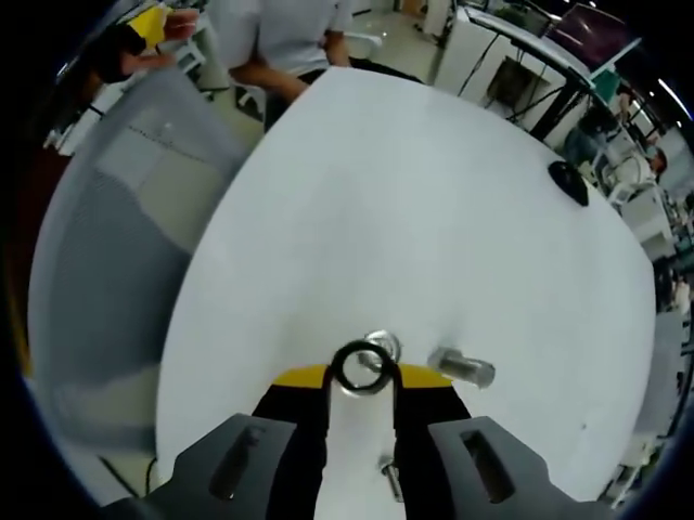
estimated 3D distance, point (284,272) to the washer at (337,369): 11 centimeters.
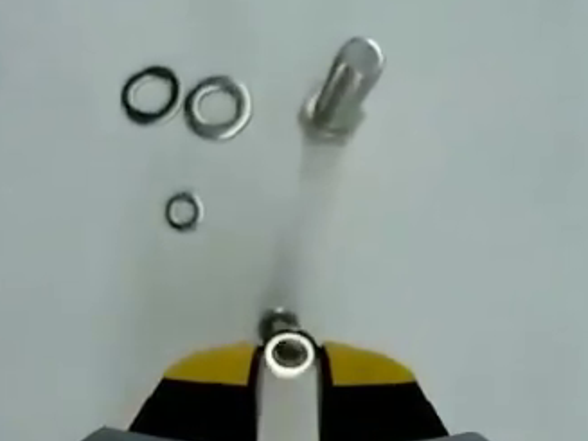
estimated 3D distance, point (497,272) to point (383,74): 13 centimeters.
